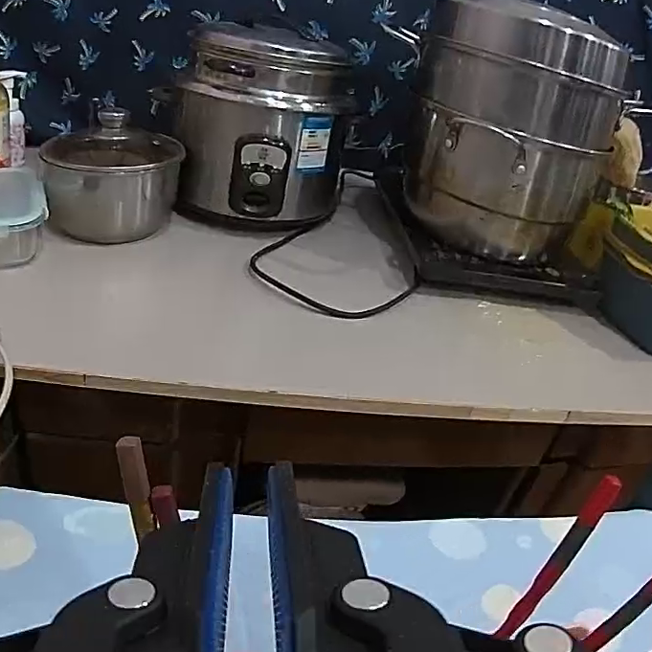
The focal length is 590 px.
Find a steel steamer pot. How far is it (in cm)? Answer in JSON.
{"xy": [521, 86], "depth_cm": 58.2}
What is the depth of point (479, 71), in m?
0.602
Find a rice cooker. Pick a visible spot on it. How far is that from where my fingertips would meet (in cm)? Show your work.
Where the fingertips would meet: at (248, 477), depth ≈ 13.1 cm
Rice cooker: at (265, 103), depth ≈ 68.7 cm
Forward = object depth - fingertip depth = 68.7 - 13.1 = 55.6 cm
Right of the fingertips ≈ 2.0 cm
Down from the fingertips ≈ -30.5 cm
Straight-line distance = √(forward² + right² + down²) = √(55.6² + 2.0² + (-30.5)²) = 63.4 cm
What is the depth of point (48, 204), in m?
0.711
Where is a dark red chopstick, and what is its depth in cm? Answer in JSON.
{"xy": [606, 492], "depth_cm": 18.7}
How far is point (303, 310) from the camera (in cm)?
64.0
